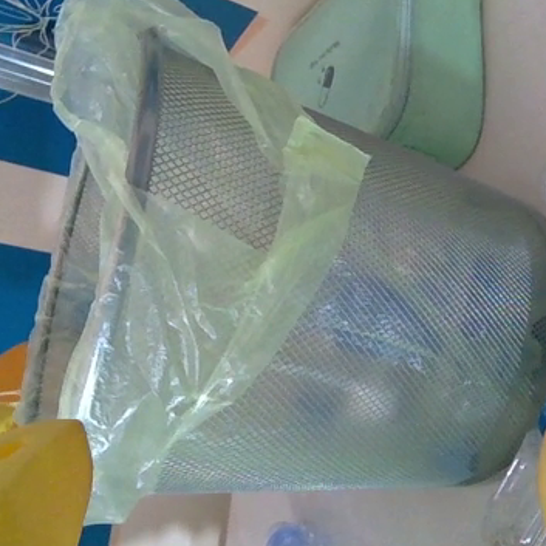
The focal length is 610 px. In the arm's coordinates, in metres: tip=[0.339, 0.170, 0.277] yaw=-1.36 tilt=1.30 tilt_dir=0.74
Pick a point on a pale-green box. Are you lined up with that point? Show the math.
Pale-green box: at (395, 33)
Spot straight below the gripper: right of the picture
Error right in the picture ≈ -0.172 m
Error up in the picture ≈ 0.351 m
Picture right, in the arm's axes = (cos(yaw), sin(yaw)) = (cos(-1.36), sin(-1.36)) = (0.209, -0.978)
Picture up, in the arm's axes = (-sin(yaw), cos(yaw)) = (0.978, 0.209)
Move = error right × picture right + error up × picture up = -0.172 × (0.209, -0.978) + 0.351 × (0.978, 0.209) = (0.307, 0.242) m
Target = tip + move = (0.339, 0.170) + (0.307, 0.242) = (0.646, 0.412) m
Length of the move = √(0.307² + 0.242²) = 0.391 m
Lined up (within 0.02 m)? 0.391 ≥ 0.02, so no
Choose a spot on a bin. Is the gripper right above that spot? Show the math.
Bin: at (325, 311)
Spot straight below the gripper: right of the picture
Error right in the picture ≈ -0.131 m
Error up in the picture ≈ 0.086 m
Picture right, in the arm's axes = (cos(yaw), sin(yaw)) = (cos(-1.36), sin(-1.36)) = (0.209, -0.978)
Picture up, in the arm's axes = (-sin(yaw), cos(yaw)) = (0.978, 0.209)
Move = error right × picture right + error up × picture up = -0.131 × (0.209, -0.978) + 0.086 × (0.978, 0.209) = (0.057, 0.146) m
Target = tip + move = (0.339, 0.170) + (0.057, 0.146) = (0.396, 0.316) m
Length of the move = √(0.057² + 0.146²) = 0.157 m
Lined up (within 0.02 m)? 0.157 ≥ 0.02, so no
